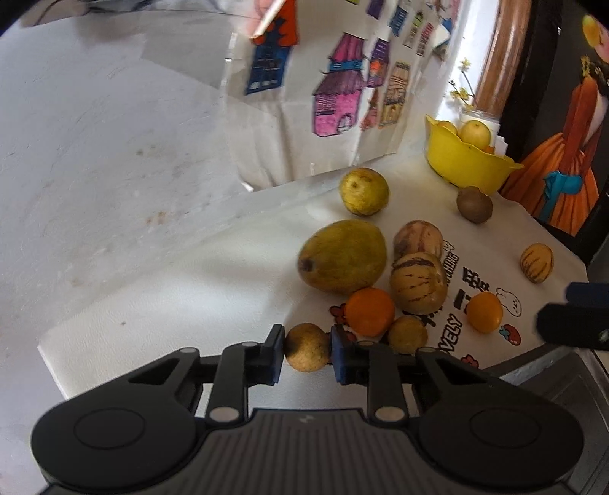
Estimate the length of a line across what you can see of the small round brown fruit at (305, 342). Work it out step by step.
Actual size ≈ 2.6 cm
Opposite edges: (305, 323), (307, 372)
Apparent size = √((307 − 305)² + (372 − 323)²) = 49 px
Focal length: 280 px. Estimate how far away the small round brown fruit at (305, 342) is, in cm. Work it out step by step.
Distance = focal length × actual size ÷ apparent size = 280 × 2.6 ÷ 49 = 14.9 cm
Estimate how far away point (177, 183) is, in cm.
17.5
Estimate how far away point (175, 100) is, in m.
0.14
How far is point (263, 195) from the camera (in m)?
0.25
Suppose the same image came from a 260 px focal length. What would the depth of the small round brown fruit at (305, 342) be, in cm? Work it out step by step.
Distance = focal length × actual size ÷ apparent size = 260 × 2.6 ÷ 49 = 13.8 cm
